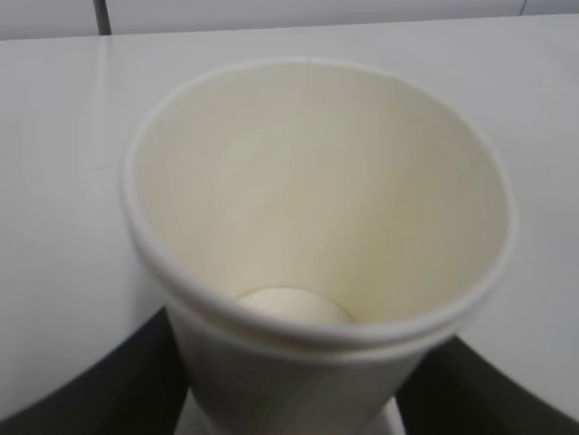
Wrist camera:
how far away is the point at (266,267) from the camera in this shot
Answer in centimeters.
14.4
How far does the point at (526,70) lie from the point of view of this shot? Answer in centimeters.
33.0
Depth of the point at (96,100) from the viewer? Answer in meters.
0.247
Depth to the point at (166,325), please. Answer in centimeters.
9.6
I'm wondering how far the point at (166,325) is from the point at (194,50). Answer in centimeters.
25.5
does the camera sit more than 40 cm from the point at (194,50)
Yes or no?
no
